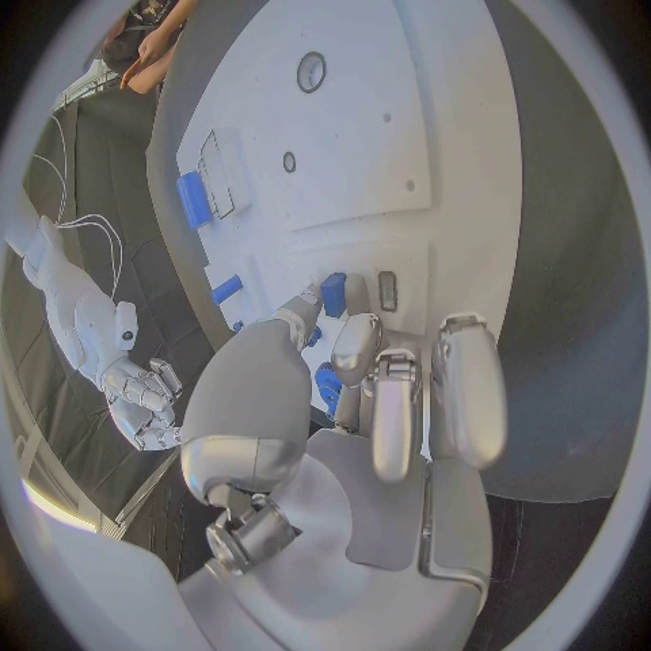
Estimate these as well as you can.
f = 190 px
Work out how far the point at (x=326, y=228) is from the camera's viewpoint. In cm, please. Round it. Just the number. 13
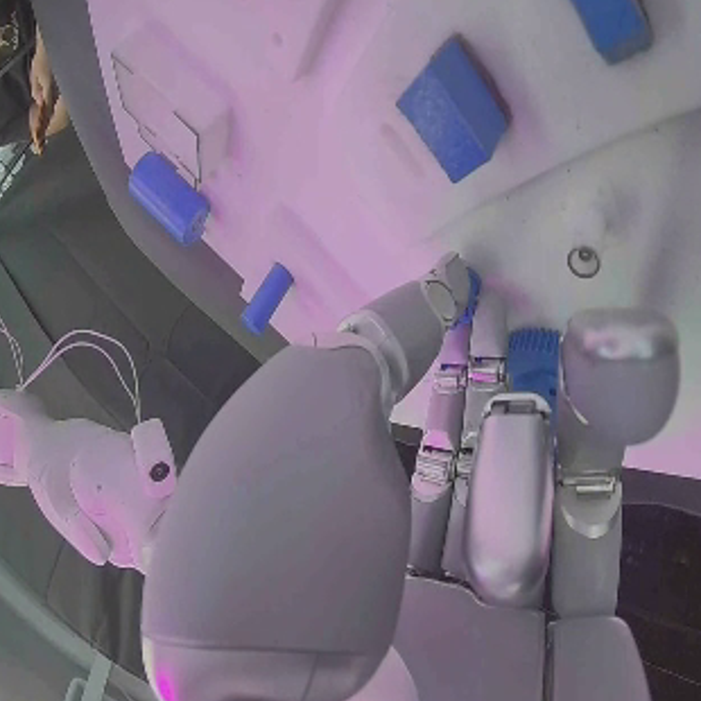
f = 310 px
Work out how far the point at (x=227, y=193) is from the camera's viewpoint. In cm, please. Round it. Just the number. 19
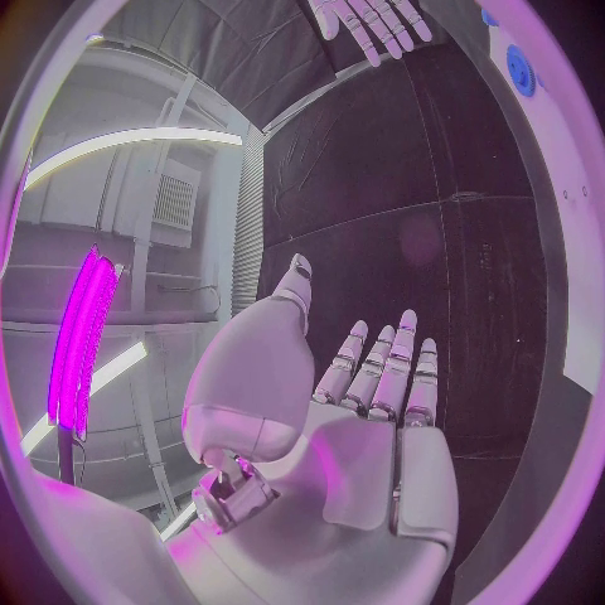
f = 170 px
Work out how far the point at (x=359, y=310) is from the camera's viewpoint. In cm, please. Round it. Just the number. 66
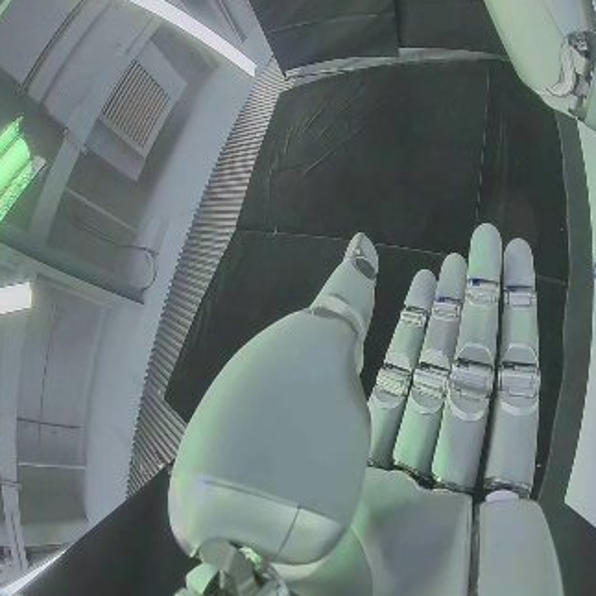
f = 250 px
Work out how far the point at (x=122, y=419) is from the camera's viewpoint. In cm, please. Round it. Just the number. 145
